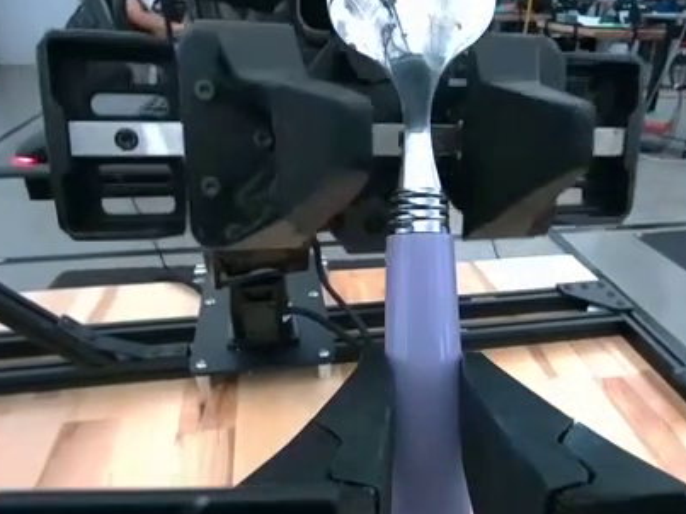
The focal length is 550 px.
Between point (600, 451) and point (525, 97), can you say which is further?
point (525, 97)

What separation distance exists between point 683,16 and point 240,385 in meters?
4.700

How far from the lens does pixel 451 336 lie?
4.00 inches

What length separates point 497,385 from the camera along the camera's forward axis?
8.8 centimetres

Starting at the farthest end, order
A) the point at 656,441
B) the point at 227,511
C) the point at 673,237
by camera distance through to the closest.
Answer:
the point at 673,237 → the point at 656,441 → the point at 227,511

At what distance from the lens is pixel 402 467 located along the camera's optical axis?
98 millimetres

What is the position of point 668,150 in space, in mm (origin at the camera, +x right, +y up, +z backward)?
(2531, 828, -4144)

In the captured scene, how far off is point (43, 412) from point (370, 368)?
46.0 cm

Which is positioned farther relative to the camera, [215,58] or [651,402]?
[651,402]

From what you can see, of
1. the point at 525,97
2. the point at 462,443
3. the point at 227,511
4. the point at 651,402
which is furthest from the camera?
the point at 651,402

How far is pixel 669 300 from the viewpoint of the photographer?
2224 mm

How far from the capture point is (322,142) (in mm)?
107

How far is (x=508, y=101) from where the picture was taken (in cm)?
13.0

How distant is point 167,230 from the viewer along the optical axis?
0.573ft

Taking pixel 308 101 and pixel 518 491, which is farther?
pixel 308 101

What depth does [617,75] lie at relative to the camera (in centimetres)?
19.0

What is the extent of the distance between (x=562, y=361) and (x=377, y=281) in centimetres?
22.1

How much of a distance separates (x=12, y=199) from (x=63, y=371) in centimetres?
327.5

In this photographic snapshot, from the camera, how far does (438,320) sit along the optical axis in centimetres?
10.1

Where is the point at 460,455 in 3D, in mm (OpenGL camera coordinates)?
(22, -36, -99)

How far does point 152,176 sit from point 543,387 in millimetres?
415

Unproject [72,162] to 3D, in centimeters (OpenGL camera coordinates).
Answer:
(-7.6, 2.7, -16.3)
